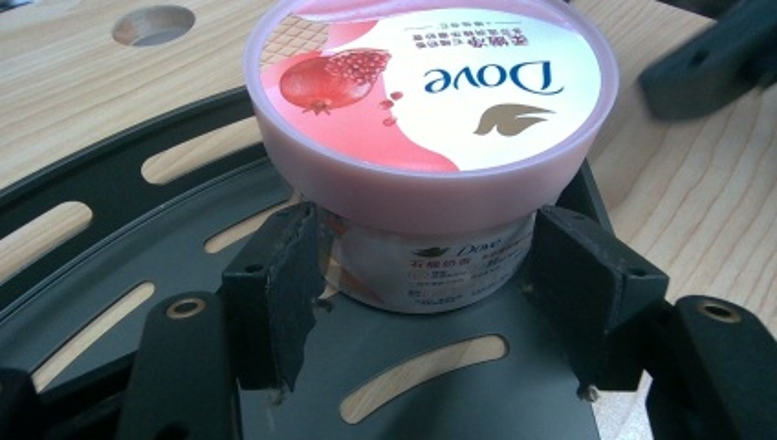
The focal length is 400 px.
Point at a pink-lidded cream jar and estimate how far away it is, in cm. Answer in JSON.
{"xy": [433, 103], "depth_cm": 9.4}
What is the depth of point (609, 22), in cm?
25.4
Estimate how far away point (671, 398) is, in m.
0.063
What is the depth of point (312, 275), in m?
0.089
